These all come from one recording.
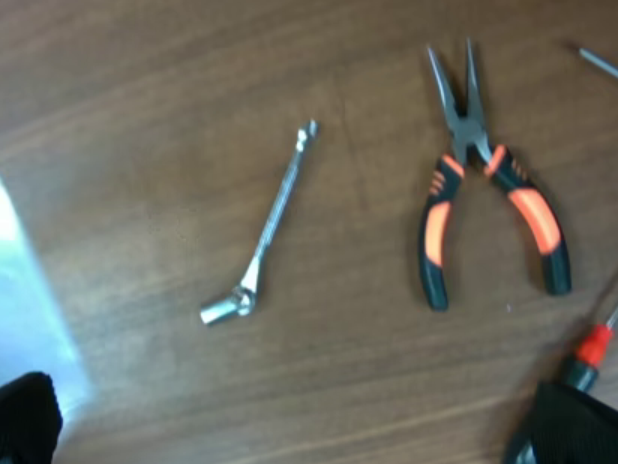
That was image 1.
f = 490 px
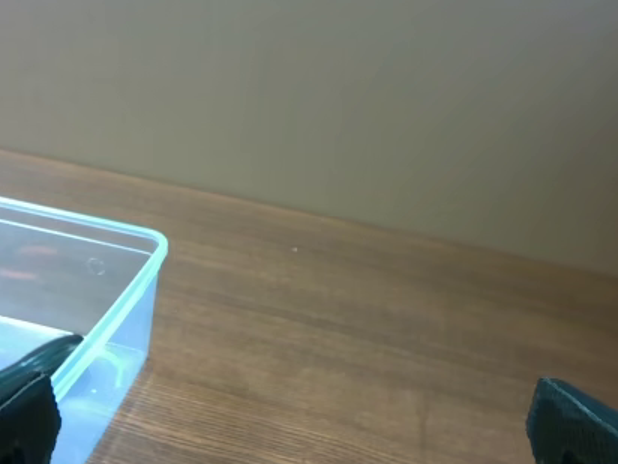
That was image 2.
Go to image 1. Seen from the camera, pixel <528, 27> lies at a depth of 12.0 inches.
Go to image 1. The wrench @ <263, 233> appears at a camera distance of 12.3 inches.
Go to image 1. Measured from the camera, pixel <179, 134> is 13.1 inches away.
